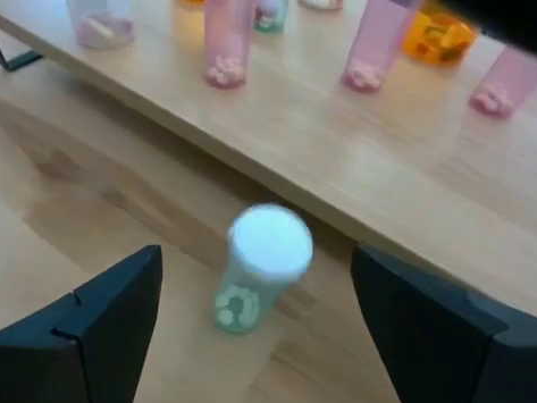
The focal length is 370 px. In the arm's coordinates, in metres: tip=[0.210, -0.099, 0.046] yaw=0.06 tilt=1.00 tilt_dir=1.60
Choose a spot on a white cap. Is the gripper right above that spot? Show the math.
White cap: pixel (270, 237)
Going straight down, the gripper lands at: (265, 278)
Error right in the picture ≈ 0.003 m
Error up in the picture ≈ 0.013 m
Picture right, in the arm's axes = (cos(yaw), sin(yaw)) = (cos(0.06), sin(0.06)) = (0.998, 0.060)
Picture up, in the arm's axes = (-sin(yaw), cos(yaw)) = (-0.060, 0.998)
Move = error right × picture right + error up × picture up = 0.003 × (0.998, 0.060) + 0.013 × (-0.060, 0.998) = (0.002, 0.013) m
Goal = tip + move = (0.210, -0.099) + (0.002, 0.013) = (0.212, -0.086) m
Distance to move = √(0.002² + 0.013²) = 0.013 m
Lined up (within 0.02 m)? 0.013 < 0.02, so yes
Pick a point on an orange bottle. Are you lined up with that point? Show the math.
Orange bottle: pixel (442, 35)
Going straight down, the gripper lands at: (265, 278)
Error right in the picture ≈ 0.111 m
Error up in the picture ≈ 0.155 m
Picture right, in the arm's axes = (cos(yaw), sin(yaw)) = (cos(0.06), sin(0.06)) = (0.998, 0.060)
Picture up, in the arm's axes = (-sin(yaw), cos(yaw)) = (-0.060, 0.998)
Move = error right × picture right + error up × picture up = 0.111 × (0.998, 0.060) + 0.155 × (-0.060, 0.998) = (0.101, 0.161) m
Goal = tip + move = (0.210, -0.099) + (0.101, 0.161) = (0.311, 0.062) m
Distance to move = √(0.101² + 0.161²) = 0.190 m
Lined up (within 0.02 m)? 0.190 ≥ 0.02, so no
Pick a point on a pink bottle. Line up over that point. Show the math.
Pink bottle: pixel (388, 33)
Going straight down, the gripper lands at: (265, 278)
Error right in the picture ≈ 0.063 m
Error up in the picture ≈ 0.117 m
Picture right, in the arm's axes = (cos(yaw), sin(yaw)) = (cos(0.06), sin(0.06)) = (0.998, 0.060)
Picture up, in the arm's axes = (-sin(yaw), cos(yaw)) = (-0.060, 0.998)
Move = error right × picture right + error up × picture up = 0.063 × (0.998, 0.060) + 0.117 × (-0.060, 0.998) = (0.056, 0.121) m
Goal = tip + move = (0.210, -0.099) + (0.056, 0.121) = (0.266, 0.022) m
Distance to move = √(0.056² + 0.121²) = 0.133 m
Lined up before the move (within 0.02 m)? 0.133 ≥ 0.02, so no
